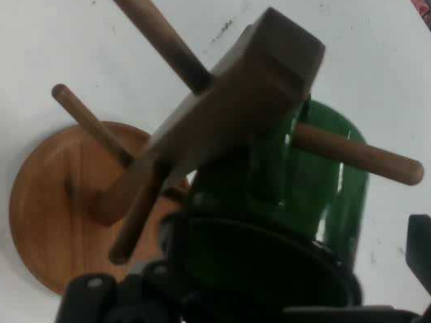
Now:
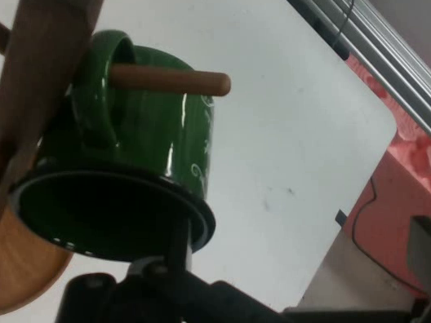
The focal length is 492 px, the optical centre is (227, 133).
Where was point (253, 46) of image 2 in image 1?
[393, 87]
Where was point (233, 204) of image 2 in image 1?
hidden
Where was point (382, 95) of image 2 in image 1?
out of view
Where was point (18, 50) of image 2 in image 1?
[217, 99]
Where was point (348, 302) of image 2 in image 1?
out of view
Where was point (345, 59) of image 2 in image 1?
out of view
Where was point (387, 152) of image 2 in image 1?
out of view
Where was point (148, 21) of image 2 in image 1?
hidden
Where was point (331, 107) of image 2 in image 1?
out of view
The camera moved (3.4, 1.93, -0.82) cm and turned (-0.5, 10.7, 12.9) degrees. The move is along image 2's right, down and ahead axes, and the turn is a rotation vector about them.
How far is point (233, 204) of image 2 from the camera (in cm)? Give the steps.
In image 1: hidden, so can't triangulate
Depth ≈ 52.5 cm
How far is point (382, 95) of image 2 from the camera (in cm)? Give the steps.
In image 1: out of view, so can't triangulate
Depth ≈ 104.3 cm
